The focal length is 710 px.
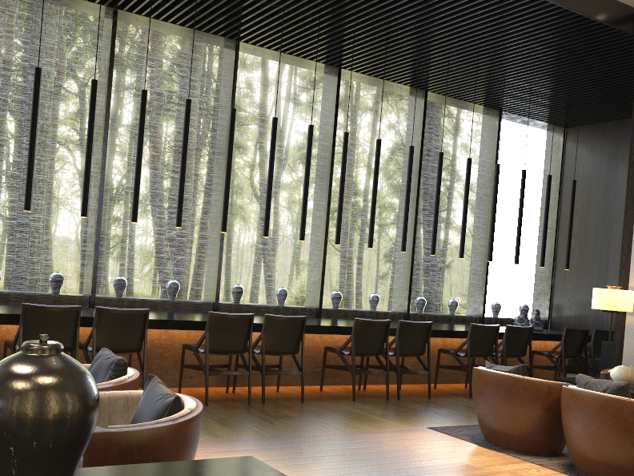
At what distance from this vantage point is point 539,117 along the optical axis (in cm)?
1131

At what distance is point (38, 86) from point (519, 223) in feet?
20.5

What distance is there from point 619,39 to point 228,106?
4353mm

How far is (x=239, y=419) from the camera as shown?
5683 millimetres

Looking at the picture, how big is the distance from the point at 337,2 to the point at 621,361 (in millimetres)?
4634

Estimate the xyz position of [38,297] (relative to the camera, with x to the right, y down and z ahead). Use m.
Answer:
(-2.95, 0.63, 7.35)

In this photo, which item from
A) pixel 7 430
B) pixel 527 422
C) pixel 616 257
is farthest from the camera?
pixel 616 257

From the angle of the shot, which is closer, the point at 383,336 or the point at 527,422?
the point at 527,422

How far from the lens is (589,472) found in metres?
4.86

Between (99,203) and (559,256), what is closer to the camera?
(99,203)

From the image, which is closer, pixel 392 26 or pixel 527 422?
pixel 527 422

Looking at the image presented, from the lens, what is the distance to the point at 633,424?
15.0 ft

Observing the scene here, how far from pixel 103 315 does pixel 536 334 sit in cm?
582

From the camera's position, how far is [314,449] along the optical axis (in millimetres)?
4928

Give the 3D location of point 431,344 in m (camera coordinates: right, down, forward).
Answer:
(1.41, 1.30, 8.71)

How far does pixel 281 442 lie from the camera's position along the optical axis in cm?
503

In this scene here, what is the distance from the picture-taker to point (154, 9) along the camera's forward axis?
7.86 m

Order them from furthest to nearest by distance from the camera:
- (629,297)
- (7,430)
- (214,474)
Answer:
(629,297) → (214,474) → (7,430)

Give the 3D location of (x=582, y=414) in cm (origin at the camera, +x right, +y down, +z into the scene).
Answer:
(177, 118, 476)

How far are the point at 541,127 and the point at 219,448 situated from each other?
874 centimetres

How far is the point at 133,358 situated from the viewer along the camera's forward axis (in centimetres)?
663

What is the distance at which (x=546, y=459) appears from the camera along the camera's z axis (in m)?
5.24

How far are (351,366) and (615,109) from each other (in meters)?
6.13
